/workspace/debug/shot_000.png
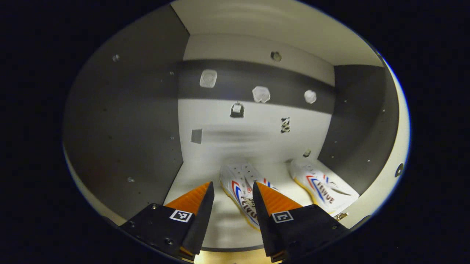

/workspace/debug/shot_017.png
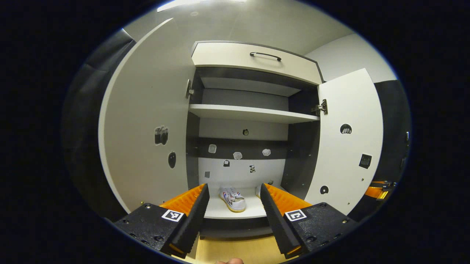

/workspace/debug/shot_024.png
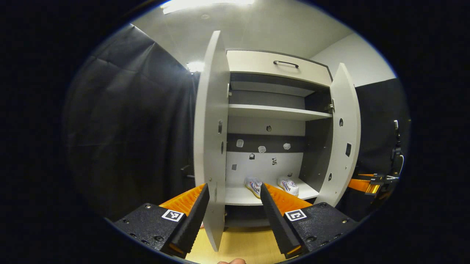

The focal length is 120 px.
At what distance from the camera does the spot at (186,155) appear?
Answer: ~0.990 m
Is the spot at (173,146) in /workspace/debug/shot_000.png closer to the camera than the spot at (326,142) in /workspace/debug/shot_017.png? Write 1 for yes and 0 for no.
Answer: 1
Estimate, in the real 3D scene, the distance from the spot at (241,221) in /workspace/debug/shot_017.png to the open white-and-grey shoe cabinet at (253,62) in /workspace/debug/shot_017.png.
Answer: ~0.661 m
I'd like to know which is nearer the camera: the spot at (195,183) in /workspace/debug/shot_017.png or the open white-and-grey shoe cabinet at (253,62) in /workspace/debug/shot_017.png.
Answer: the open white-and-grey shoe cabinet at (253,62) in /workspace/debug/shot_017.png
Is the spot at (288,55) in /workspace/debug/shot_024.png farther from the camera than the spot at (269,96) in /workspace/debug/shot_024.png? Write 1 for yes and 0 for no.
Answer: 0
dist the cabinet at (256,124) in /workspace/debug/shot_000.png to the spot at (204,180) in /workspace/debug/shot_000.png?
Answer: ~0.206 m
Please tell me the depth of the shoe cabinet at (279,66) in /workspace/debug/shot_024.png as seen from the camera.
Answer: ~0.385 m
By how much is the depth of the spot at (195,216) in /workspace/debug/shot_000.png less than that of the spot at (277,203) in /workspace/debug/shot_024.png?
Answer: 0.027 m
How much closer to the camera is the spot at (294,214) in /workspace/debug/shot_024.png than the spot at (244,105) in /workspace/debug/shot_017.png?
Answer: 0.521 m
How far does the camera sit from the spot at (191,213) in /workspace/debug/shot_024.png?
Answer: ~0.072 m
